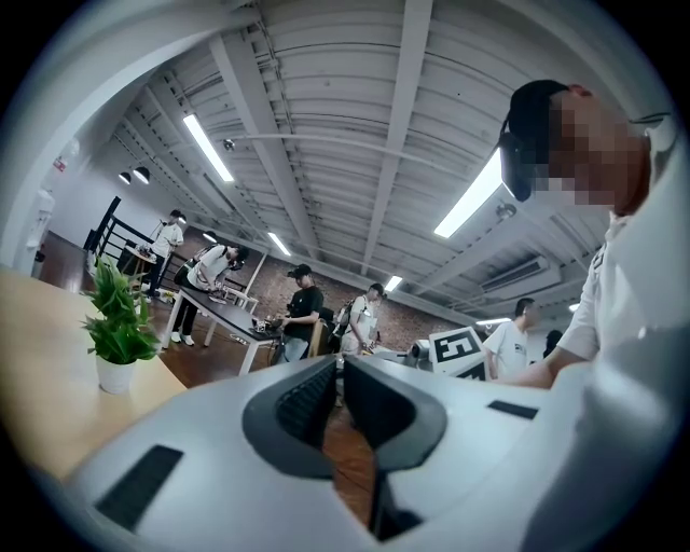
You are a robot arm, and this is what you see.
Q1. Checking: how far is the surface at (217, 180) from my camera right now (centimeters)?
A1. ~269.0 cm

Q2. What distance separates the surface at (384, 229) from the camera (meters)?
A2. ~2.858 m

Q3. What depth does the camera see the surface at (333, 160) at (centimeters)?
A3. ~187.3 cm

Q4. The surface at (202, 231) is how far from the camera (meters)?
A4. ~4.981 m

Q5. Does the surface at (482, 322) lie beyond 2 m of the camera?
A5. yes

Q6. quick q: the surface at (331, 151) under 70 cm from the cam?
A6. no

